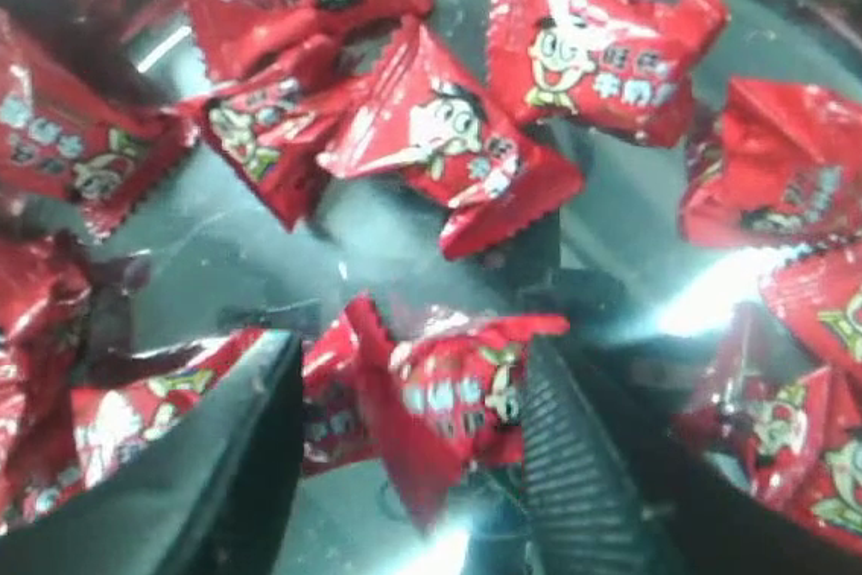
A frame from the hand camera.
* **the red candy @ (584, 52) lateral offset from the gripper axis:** right 2.6 centimeters
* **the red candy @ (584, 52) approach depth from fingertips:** 1.7 centimeters
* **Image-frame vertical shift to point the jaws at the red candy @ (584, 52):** up
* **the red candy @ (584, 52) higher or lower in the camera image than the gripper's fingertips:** higher
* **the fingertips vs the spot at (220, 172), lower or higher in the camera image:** lower
